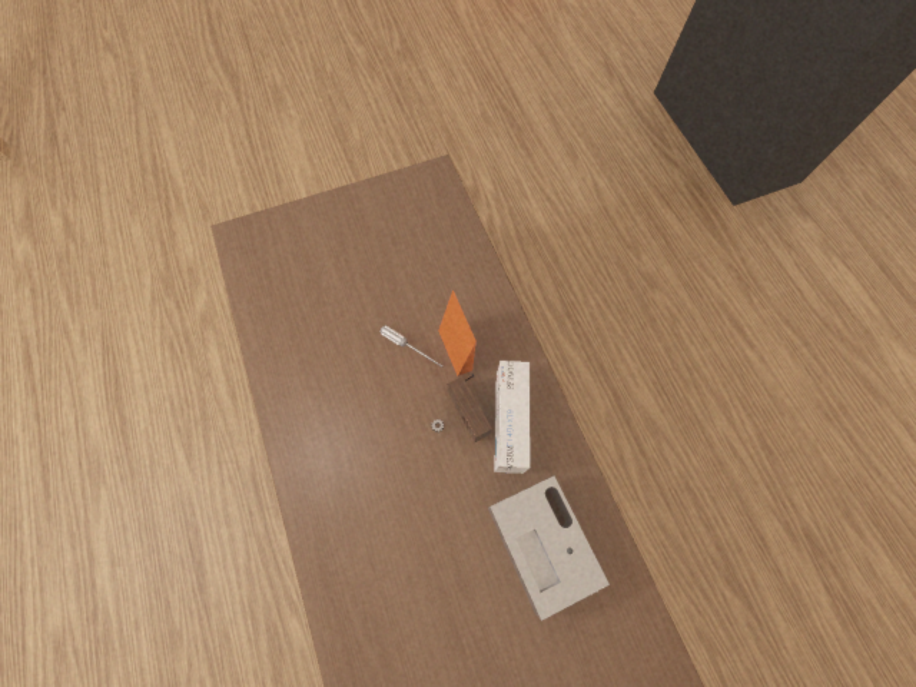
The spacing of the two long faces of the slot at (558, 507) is 2.3 cm.
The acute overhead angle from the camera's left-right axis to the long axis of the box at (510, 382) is 87°.
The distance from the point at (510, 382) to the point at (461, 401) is 9.1 cm.
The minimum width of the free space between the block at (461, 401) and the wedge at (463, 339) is 1.8 cm.
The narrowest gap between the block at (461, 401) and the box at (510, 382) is 0.9 cm.
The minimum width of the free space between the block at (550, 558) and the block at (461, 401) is 10.9 cm.
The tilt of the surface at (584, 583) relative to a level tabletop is 0°.
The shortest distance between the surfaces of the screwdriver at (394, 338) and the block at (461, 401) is 4.4 cm.
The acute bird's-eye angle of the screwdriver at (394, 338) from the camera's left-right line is 33°.
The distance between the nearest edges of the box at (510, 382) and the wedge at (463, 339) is 4.6 cm.
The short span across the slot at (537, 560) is 3.5 cm.
